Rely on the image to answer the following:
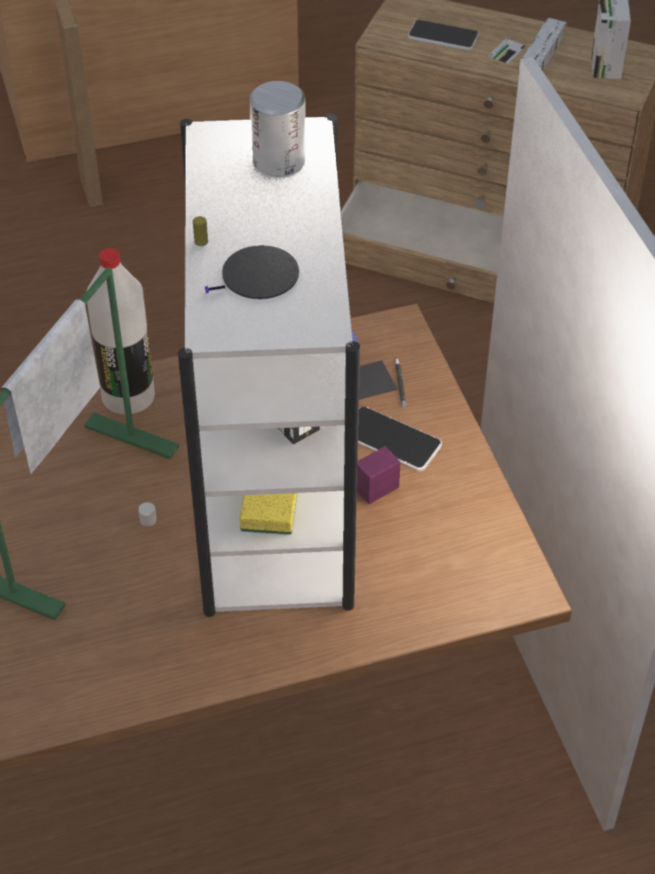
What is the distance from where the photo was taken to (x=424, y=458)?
253.3 centimetres

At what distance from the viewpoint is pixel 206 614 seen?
2.33 metres

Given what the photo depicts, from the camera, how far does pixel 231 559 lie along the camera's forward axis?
239.5cm

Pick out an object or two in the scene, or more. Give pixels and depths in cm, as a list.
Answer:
- pen (400,384): 264.3 cm
- can (278,128): 209.8 cm

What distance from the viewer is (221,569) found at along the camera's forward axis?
238.2 cm

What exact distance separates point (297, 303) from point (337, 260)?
9.5cm

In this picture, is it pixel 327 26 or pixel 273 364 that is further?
pixel 327 26

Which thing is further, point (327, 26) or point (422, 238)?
point (327, 26)

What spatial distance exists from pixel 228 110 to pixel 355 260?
673 mm

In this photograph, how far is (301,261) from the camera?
204.8 centimetres

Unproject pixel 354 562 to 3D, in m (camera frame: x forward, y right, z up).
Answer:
(2.263, 0.038, -0.179)

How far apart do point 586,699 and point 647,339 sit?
2.854 feet

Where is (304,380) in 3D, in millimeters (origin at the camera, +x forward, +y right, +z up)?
(2091, -30, 75)

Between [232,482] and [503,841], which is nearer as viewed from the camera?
[232,482]

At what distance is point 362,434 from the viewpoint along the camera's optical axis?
2.57m

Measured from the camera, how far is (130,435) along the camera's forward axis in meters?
2.56

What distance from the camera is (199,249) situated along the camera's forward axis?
6.771ft

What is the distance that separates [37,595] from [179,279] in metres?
1.70
